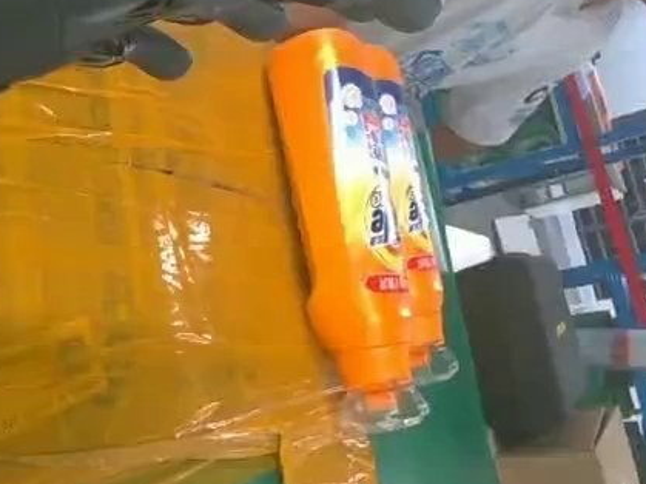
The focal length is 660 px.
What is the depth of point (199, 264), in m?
0.397
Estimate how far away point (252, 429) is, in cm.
40.1
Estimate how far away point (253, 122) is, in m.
0.501
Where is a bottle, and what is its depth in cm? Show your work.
Position in the image: (324, 90)
Opposite edges: (312, 33), (380, 431)
Apparent span = √((380 - 312)² + (431 - 33)²) = 404 px
Actual span ≈ 29.5 cm
Depth = focal length × actual span / apparent span = 660 × 29.5 / 404 = 48.2 cm
